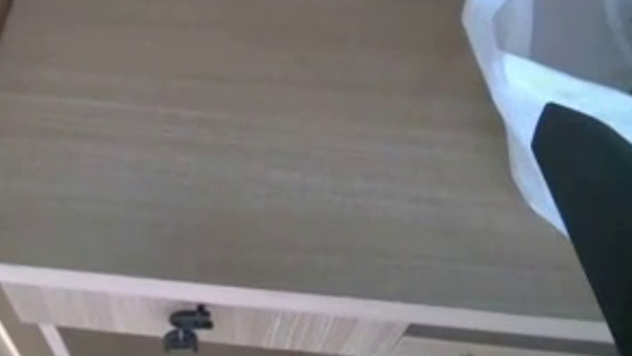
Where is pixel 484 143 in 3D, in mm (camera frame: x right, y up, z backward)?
(115, 24, -525)

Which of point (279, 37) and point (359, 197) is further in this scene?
point (279, 37)

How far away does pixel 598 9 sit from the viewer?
1.967 ft

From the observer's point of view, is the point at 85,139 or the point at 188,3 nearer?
the point at 85,139

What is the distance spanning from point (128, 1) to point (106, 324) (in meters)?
0.253

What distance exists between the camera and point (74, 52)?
512mm

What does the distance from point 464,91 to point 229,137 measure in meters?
0.178

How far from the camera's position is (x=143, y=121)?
0.488 meters

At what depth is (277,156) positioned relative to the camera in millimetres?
491

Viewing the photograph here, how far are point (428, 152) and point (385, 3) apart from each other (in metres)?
0.146

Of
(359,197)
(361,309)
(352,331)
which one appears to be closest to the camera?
(361,309)

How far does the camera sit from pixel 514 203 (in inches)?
19.66

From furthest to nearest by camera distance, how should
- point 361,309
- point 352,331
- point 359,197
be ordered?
1. point 352,331
2. point 359,197
3. point 361,309

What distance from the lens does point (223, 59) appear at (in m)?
0.531

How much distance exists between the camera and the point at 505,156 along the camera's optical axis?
52.2 cm

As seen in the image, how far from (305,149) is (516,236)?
14.5cm

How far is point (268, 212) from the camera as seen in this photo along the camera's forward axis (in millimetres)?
465

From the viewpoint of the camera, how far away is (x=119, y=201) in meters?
0.451

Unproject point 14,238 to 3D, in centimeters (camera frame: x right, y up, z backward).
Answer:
(-18.6, -3.8, -42.5)

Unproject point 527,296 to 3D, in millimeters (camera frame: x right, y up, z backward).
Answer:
(125, -72, -462)

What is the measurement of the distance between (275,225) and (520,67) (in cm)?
17.0

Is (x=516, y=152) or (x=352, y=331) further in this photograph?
(x=352, y=331)

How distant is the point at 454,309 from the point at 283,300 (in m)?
0.101
